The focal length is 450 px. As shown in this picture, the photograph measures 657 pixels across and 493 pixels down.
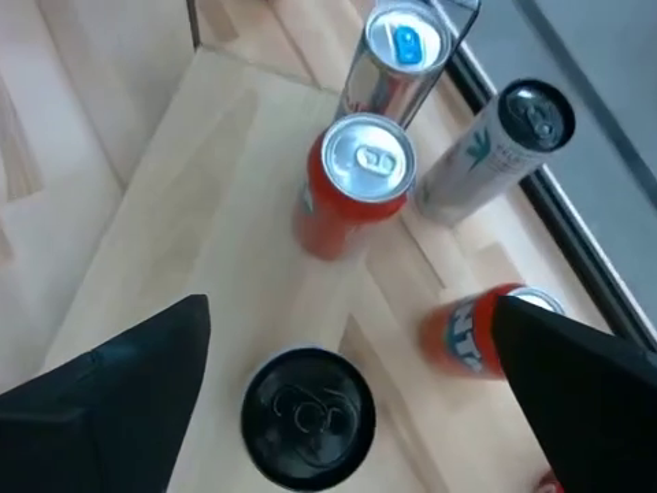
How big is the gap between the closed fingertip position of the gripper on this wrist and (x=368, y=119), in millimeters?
173

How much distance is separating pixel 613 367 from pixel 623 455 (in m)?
0.01

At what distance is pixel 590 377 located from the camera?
7.5 centimetres

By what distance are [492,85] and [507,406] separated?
31.5cm

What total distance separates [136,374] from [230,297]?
27.1cm

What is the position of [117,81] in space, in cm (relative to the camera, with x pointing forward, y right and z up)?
(41.7, -20.1, 15.7)

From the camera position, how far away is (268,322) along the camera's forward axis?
1.102ft

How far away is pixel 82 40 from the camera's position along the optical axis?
423mm

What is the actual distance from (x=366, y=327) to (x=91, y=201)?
0.27m

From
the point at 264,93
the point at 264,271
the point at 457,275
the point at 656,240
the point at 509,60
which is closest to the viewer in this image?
the point at 264,271

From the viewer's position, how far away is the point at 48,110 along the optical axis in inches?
15.75

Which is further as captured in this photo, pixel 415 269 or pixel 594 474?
pixel 415 269

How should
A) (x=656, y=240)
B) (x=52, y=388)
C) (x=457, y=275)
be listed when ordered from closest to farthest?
(x=52, y=388) → (x=457, y=275) → (x=656, y=240)

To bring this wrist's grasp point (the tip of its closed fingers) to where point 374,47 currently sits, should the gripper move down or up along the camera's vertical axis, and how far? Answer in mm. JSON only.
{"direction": "up", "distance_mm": 133}

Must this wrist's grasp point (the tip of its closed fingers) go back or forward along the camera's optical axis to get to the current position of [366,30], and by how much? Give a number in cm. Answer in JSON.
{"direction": "forward", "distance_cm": 14.9}

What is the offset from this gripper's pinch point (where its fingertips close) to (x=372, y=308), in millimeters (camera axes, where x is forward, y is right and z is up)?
(289, 31, -37)

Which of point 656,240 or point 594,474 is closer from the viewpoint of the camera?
point 594,474

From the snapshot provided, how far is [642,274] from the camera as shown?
1423 millimetres

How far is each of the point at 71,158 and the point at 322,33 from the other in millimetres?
277

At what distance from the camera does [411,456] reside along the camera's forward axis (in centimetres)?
37.1

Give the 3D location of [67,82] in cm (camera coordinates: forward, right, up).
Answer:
(41.0, -24.5, 15.4)

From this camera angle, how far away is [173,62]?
43.2cm

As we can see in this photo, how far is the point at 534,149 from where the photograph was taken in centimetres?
28.4

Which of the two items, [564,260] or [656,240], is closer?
[564,260]

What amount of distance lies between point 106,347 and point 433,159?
411 mm

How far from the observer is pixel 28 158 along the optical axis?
38.5cm

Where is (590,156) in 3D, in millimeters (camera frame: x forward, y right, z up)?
(1514, 889, 304)
